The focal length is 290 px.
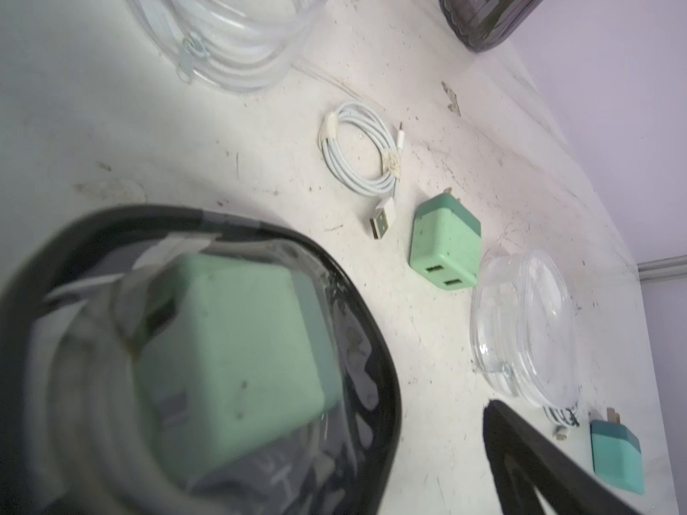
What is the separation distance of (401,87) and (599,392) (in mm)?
338

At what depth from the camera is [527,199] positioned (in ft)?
0.990

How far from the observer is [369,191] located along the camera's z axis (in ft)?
0.543

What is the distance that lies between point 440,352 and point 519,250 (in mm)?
149

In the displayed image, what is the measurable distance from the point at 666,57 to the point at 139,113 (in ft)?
2.141

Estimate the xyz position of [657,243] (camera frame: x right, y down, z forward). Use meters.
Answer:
(0.655, -0.027, 0.605)

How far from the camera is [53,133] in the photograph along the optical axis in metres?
0.092

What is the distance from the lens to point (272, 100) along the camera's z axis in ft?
0.475

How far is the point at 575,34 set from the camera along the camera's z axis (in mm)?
430

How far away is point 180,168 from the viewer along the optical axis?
0.112 meters

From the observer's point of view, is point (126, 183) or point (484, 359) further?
point (484, 359)

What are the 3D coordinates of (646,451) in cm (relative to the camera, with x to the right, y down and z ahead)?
(34.7, 20.8, 33.4)

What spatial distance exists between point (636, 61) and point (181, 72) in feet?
2.026

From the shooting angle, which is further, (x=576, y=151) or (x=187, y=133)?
(x=576, y=151)

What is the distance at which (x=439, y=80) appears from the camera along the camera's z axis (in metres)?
0.251

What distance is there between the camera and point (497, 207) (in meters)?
0.258

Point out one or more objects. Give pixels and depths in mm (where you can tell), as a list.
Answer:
- teal-blue adapter (614,455): 265 mm
- dark-rimmed case (339,286)

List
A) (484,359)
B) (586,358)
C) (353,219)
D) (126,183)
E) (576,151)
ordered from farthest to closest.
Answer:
(576,151), (586,358), (484,359), (353,219), (126,183)
